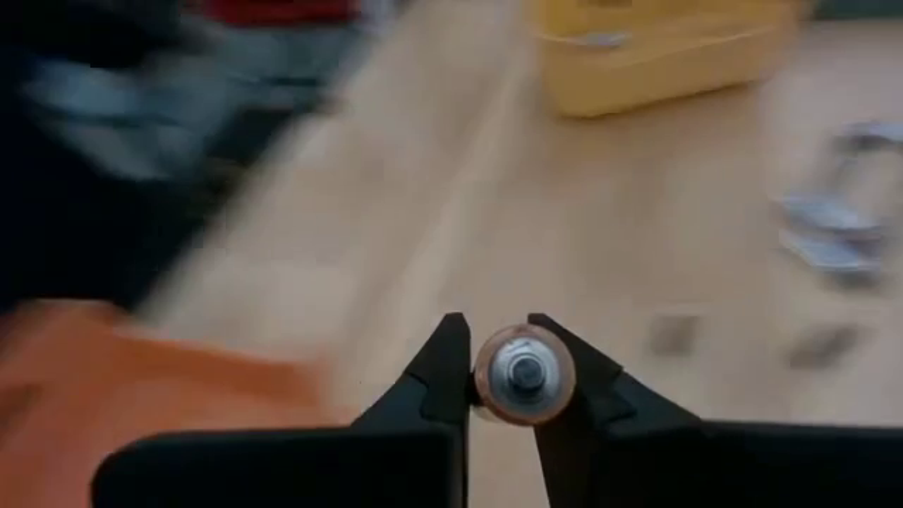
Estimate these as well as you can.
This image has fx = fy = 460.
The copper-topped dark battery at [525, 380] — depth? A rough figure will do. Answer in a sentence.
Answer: The range from the camera to the copper-topped dark battery at [525, 380] is 0.07 meters.
